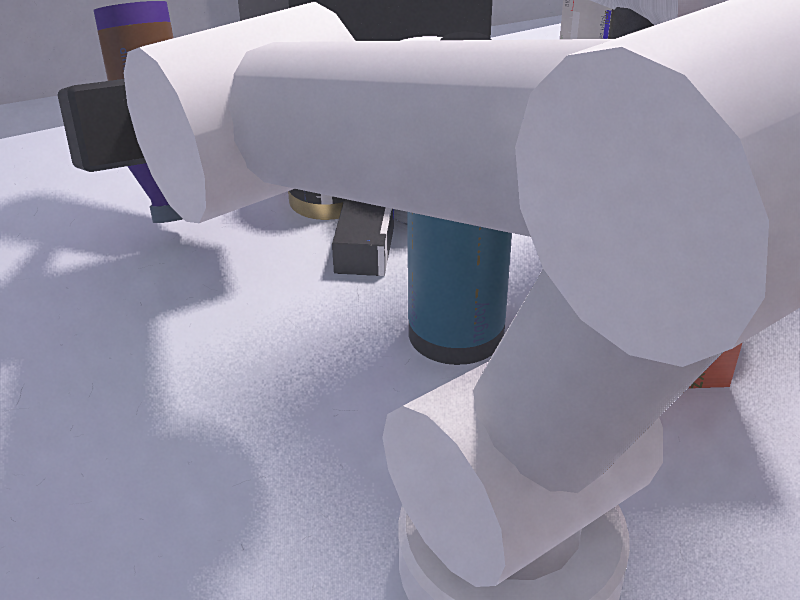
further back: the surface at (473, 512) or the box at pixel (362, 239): box at pixel (362, 239)
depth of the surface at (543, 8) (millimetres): 3345
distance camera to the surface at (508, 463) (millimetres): 391
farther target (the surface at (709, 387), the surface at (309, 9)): surface at (709, 387)
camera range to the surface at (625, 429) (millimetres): 352
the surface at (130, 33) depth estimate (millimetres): 678
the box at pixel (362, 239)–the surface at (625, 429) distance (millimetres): 374
